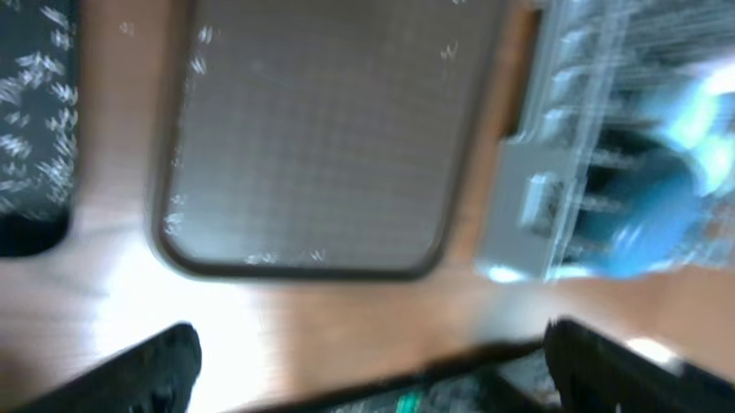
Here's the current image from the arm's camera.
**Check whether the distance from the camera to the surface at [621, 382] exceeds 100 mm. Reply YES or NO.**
NO

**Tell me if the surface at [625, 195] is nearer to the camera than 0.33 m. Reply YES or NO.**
NO

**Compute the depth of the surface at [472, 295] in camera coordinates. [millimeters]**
468 mm

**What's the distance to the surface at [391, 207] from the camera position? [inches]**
15.1 in

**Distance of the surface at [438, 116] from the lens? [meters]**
0.382 m

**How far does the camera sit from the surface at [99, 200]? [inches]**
10.6 in

